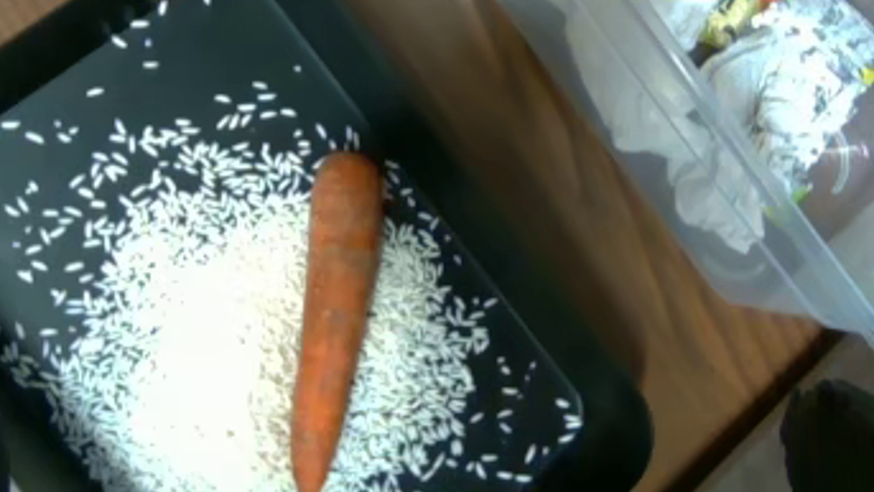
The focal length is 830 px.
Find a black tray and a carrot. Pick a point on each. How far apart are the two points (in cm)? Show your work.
Black tray: pixel (291, 44), depth ≈ 33.8 cm
Carrot: pixel (347, 195), depth ≈ 31.2 cm
Difference in the image plane ≈ 6.4 cm
Depth difference = 33.8 - 31.2 = 2.6 cm
Straight-line distance = √(difference in the image plane² + depth difference²) = √(6.4² + 2.6²) = 6.9 cm
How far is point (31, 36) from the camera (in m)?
0.289
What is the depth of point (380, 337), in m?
0.333
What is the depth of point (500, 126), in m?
0.361
